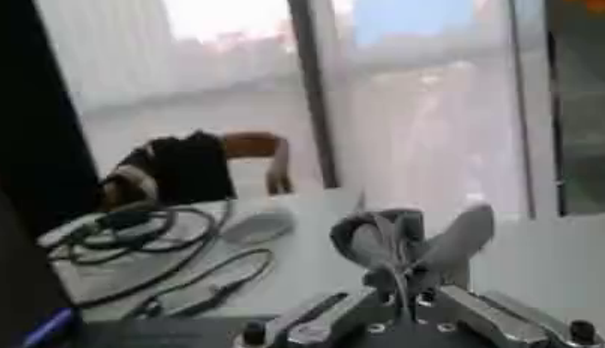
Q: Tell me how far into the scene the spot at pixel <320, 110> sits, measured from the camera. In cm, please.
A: Approximately 181.1 cm.
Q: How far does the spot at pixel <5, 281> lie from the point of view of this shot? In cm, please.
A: Approximately 49.5 cm.
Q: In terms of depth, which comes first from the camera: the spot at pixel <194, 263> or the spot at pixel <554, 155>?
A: The spot at pixel <194, 263>, by the look of it.
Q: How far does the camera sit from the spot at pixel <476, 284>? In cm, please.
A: Close to 47.2 cm.
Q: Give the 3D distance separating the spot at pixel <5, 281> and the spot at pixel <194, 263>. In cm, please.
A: Best guess: 23.0 cm.
